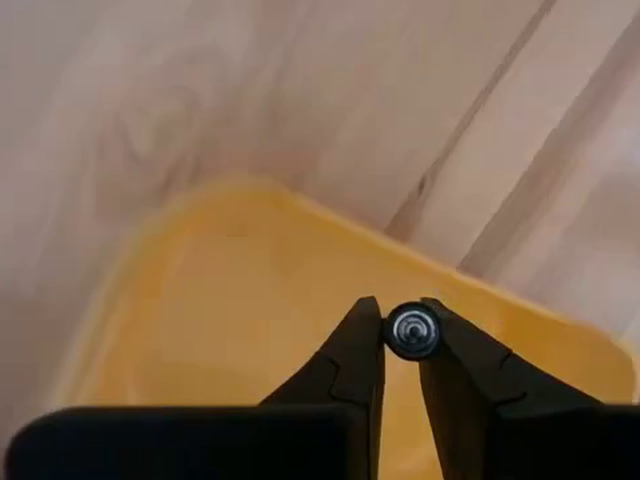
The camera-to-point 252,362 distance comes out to 8.5 inches.
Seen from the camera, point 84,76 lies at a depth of 6.6 inches.
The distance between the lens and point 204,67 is 6.9 inches.
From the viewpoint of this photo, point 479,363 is 2.7 inches away.
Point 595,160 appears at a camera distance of 9.3 inches.
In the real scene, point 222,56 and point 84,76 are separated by 2.0 inches, point to point.
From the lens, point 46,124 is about 6.6 inches away.
